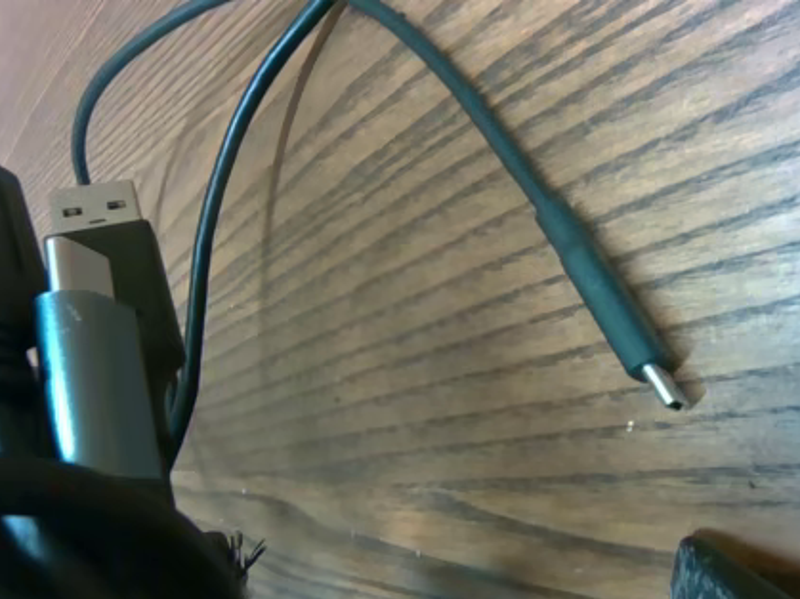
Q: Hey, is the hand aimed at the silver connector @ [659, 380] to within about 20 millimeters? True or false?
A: False
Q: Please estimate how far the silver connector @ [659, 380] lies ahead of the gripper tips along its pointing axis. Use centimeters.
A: 1.6 centimeters
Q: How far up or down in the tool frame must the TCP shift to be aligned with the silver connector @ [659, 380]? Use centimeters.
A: Up by 2.4 centimeters
